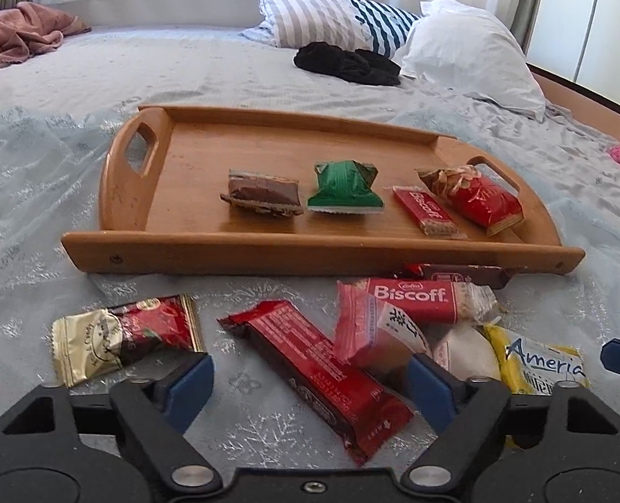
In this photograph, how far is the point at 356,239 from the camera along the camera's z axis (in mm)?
234

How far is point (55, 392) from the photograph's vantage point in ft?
0.27

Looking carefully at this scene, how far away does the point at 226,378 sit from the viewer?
16.9cm

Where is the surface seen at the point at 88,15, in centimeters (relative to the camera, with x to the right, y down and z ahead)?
(-93.0, -99.8, 129.9)

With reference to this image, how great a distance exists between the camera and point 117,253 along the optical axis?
0.665ft

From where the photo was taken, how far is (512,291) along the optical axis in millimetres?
256

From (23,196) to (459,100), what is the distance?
862mm

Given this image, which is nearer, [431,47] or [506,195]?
[506,195]

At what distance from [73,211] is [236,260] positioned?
0.437 feet

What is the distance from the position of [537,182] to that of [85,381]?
49.9cm

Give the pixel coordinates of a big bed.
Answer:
[236, 61]

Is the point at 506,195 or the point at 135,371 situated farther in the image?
the point at 506,195

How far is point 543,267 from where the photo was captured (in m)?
0.28

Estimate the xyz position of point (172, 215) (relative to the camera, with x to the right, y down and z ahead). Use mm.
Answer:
(-91, -24, 258)

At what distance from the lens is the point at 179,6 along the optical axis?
139.0 cm

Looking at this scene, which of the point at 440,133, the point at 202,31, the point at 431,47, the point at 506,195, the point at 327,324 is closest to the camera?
the point at 327,324

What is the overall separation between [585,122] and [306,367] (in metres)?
1.60

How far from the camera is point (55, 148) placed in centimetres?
29.6
